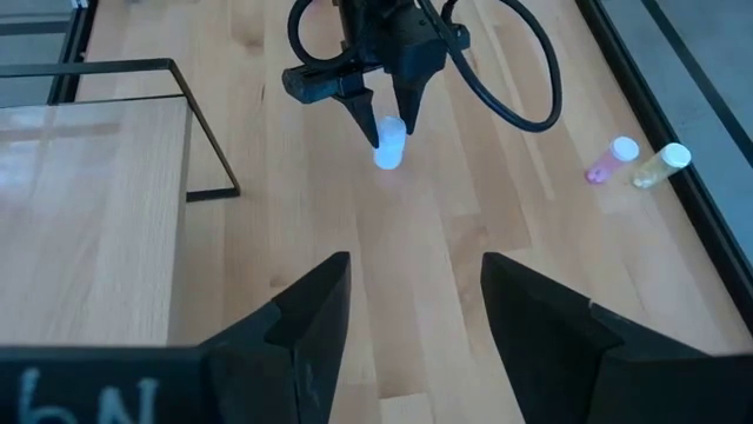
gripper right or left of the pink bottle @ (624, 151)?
Left
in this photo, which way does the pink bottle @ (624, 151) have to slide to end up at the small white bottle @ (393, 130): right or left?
Left
